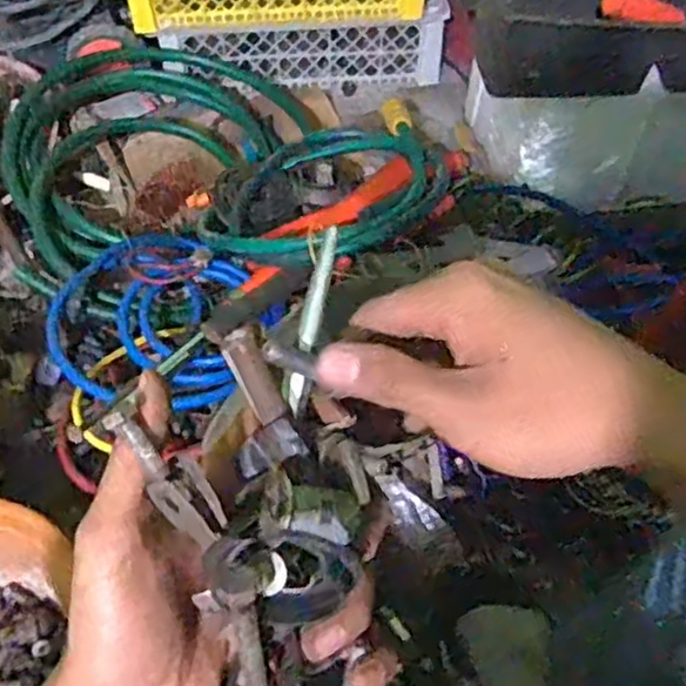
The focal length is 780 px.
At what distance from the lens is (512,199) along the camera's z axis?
100.5cm

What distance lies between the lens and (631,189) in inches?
39.87

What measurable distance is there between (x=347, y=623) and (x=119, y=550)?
0.085m

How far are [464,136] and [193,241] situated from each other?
44.9cm

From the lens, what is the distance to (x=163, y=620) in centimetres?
28.6

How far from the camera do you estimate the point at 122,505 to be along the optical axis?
27.7 centimetres

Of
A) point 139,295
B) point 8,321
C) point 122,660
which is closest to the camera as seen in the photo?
point 122,660

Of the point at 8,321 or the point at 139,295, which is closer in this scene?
the point at 139,295

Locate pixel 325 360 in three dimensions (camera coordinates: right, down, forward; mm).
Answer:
(-6, 5, 292)

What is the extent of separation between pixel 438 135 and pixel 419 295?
0.865 m

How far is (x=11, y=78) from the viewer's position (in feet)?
3.595

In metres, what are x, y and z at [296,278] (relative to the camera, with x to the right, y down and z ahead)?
(-0.050, -0.072, 0.843)

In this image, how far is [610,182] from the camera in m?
1.011

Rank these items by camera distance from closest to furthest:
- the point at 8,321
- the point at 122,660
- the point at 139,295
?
the point at 122,660 < the point at 139,295 < the point at 8,321

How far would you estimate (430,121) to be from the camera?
1119 mm

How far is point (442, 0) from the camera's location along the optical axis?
42.18 inches

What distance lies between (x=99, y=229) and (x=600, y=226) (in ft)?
2.154

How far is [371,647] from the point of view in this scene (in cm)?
30.0

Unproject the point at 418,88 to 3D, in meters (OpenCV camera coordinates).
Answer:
(0.118, -0.398, 1.177)

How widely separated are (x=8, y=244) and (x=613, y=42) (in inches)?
28.48

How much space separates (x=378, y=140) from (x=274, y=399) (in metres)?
0.727

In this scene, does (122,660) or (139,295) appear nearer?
(122,660)
